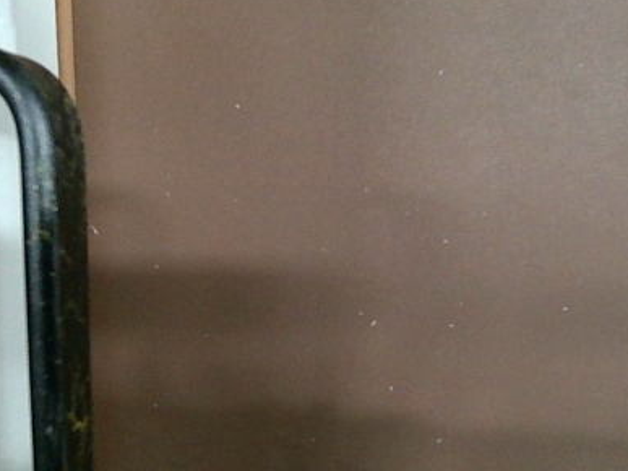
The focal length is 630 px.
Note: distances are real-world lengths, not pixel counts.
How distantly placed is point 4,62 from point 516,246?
0.198 metres

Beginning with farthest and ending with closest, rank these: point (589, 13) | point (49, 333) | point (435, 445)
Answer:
point (435, 445) → point (589, 13) → point (49, 333)

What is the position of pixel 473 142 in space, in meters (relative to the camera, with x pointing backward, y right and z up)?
(-0.256, 0.064, 0.037)

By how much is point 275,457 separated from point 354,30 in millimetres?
187

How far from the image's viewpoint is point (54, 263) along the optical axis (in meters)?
0.114

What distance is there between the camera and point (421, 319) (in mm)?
264

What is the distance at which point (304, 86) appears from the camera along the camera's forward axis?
0.264 meters

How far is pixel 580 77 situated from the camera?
24.8cm

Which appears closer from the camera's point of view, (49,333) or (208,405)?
(49,333)

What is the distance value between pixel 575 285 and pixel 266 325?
0.129m

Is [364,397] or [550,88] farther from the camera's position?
[364,397]

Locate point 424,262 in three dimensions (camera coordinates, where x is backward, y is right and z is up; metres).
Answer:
(-0.262, 0.046, -0.011)

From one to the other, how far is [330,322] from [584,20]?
15.5 centimetres

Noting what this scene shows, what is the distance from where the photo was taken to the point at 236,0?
0.872ft

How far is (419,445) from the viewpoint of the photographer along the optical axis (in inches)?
10.55

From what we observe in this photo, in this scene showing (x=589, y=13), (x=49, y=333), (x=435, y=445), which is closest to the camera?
(x=49, y=333)

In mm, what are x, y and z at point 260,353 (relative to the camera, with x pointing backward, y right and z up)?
(-276, -24, -52)

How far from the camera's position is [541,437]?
0.260m

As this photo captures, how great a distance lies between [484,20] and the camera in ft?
0.827

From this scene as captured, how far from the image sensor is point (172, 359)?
0.925 feet

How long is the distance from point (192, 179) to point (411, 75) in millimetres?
101

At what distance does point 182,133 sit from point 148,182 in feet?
0.086

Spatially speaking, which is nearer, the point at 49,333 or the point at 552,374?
the point at 49,333
